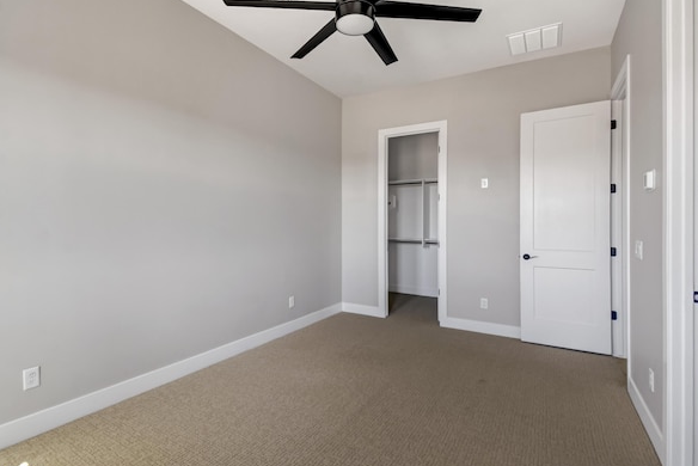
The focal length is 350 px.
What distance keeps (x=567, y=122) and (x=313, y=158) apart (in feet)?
8.81

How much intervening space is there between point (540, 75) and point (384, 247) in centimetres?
253

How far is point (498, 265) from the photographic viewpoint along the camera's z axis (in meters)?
3.89

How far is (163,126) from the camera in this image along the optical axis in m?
2.65

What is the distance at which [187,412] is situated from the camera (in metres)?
2.23

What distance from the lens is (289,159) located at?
3927 mm

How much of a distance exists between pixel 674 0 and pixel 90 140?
10.7ft

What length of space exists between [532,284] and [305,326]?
251cm

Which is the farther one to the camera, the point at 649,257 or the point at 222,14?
the point at 222,14

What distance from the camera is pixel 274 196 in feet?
12.1

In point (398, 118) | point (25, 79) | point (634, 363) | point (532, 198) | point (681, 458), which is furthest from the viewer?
point (398, 118)

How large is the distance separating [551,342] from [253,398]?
9.48 feet

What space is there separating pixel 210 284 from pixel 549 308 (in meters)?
3.25

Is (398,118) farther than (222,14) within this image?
Yes

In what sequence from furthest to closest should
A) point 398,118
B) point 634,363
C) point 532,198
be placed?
point 398,118
point 532,198
point 634,363

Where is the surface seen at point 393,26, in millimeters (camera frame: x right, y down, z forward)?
(387, -1790, 3110)

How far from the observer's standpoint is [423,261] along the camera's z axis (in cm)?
617

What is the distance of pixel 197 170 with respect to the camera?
114 inches

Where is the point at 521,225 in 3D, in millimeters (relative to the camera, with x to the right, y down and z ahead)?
(1779, -76, 3666)

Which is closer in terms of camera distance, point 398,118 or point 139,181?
point 139,181

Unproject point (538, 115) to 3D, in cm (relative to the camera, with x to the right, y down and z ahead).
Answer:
(190, -118, 359)

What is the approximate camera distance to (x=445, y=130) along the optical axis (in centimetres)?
418

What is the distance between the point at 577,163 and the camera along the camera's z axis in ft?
11.2
